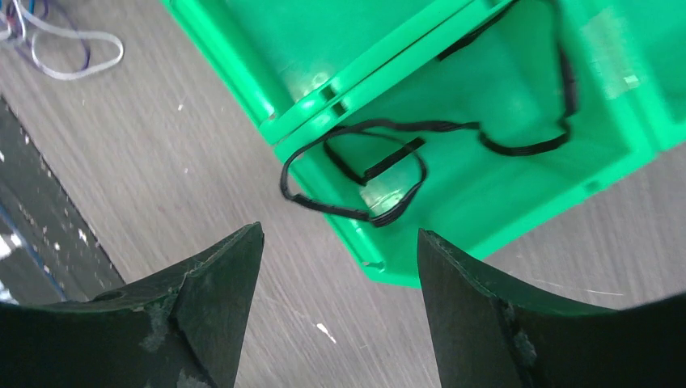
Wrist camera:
hand lateral shift for the green tray at <501, 210>:
9.8 cm to the right
the green tray at <501, 210> depth along approach from the jaw tips:
4.6 cm
